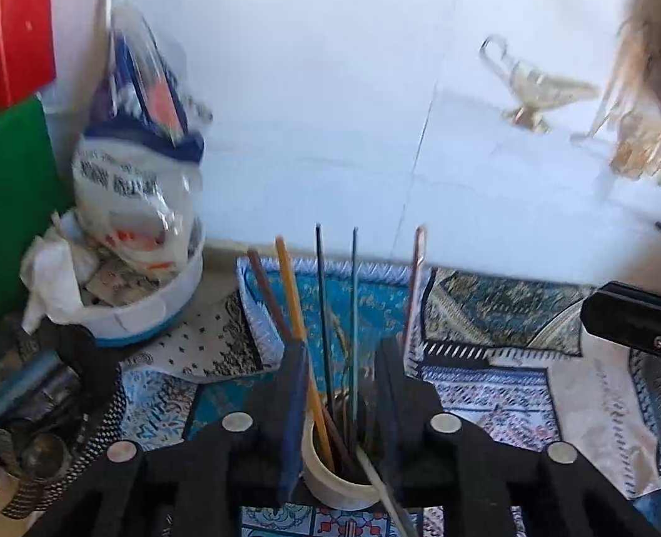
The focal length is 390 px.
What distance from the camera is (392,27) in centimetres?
28.4

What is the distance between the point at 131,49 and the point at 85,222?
0.200m

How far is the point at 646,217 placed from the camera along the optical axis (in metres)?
0.363

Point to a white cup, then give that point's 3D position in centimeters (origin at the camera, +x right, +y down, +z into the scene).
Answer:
(340, 489), at (0.6, 15.2, 23.3)

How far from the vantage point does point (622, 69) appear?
25.9cm

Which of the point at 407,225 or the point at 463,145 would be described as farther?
the point at 407,225

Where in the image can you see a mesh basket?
(37, 414)

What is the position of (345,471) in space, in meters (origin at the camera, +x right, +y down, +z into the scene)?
(0.010, 0.157, 0.268)

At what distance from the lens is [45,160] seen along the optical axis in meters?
0.332

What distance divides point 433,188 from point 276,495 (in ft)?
1.206

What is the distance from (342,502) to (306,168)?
1.052 feet

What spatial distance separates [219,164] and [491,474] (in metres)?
0.400

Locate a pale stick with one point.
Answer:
(406,526)

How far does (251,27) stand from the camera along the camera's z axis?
295 mm

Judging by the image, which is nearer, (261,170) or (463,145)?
(463,145)

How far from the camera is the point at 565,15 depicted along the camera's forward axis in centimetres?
24.2

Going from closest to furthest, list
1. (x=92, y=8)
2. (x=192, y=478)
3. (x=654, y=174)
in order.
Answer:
(x=192, y=478) < (x=92, y=8) < (x=654, y=174)

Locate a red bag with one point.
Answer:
[5,20]

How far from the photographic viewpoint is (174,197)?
1.031ft

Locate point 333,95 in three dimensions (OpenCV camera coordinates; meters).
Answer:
(0.002, -0.162, 0.336)

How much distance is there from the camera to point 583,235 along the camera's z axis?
0.399 m
